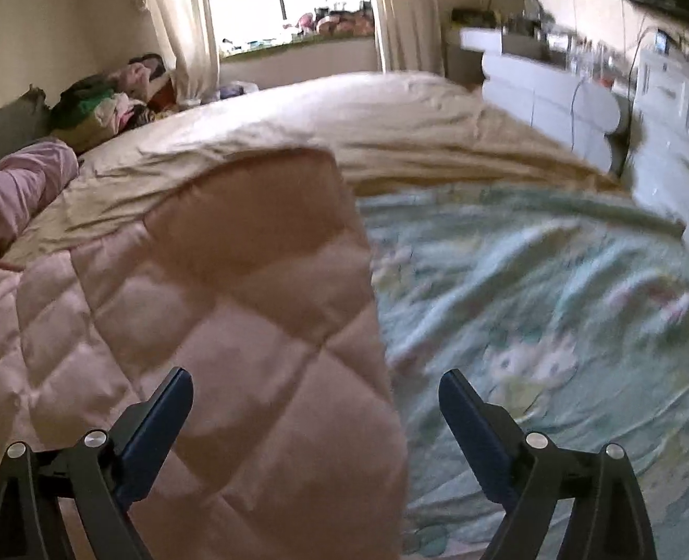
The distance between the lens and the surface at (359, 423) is 18 cm.
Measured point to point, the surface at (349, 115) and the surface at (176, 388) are 75 cm apart.
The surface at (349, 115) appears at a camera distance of 70 cm.
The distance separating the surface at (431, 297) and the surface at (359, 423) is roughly 13 cm.
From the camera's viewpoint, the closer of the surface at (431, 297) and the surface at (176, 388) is the surface at (176, 388).
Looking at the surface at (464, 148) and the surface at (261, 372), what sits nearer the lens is the surface at (261, 372).
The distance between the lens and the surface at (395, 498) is 15 cm.
